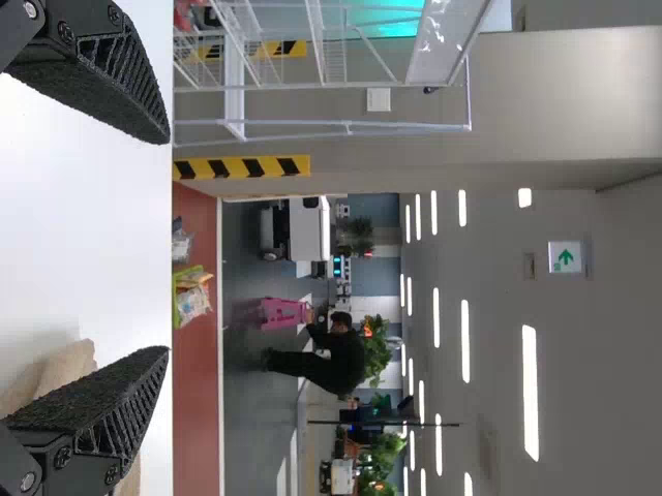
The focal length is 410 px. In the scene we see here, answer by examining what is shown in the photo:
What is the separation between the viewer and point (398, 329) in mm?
9014

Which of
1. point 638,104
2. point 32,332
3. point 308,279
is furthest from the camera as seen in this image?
point 308,279

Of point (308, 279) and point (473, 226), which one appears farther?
point (308, 279)

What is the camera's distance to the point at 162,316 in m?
0.513

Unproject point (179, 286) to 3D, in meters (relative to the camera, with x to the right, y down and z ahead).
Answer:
(-0.723, 0.205, 1.943)

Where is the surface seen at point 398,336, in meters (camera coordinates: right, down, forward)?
(1.518, 2.053, 9.021)

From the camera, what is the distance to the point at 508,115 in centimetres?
202.8

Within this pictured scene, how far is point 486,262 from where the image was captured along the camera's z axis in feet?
17.108

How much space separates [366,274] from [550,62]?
286.78 inches

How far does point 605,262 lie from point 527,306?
1.391m

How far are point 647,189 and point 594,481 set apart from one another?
2.111m

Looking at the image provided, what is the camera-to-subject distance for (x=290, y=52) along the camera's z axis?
7.011 feet

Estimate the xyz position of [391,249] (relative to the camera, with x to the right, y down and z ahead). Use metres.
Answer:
(1.358, 0.122, 9.042)

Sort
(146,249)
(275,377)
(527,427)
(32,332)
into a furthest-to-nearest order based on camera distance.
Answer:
(275,377) > (527,427) > (146,249) > (32,332)

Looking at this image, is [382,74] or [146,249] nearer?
[146,249]

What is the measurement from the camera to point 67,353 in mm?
302

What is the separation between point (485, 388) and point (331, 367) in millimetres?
2433

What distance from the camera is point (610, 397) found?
2675 mm

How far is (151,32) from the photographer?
0.496 metres

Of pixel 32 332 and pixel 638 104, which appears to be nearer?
pixel 32 332

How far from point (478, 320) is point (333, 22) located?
4.737m

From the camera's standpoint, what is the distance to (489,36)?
2.050 metres

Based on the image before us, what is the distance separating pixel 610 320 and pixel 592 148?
4.300 feet
